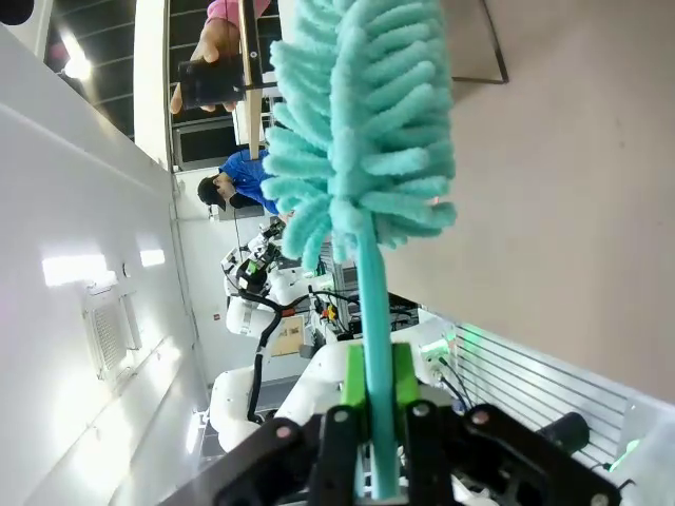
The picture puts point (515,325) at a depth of twenty-one inches.
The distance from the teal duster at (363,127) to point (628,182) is fourteen inches.
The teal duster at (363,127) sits five inches from the camera.
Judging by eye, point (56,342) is eighty-two inches from the camera.
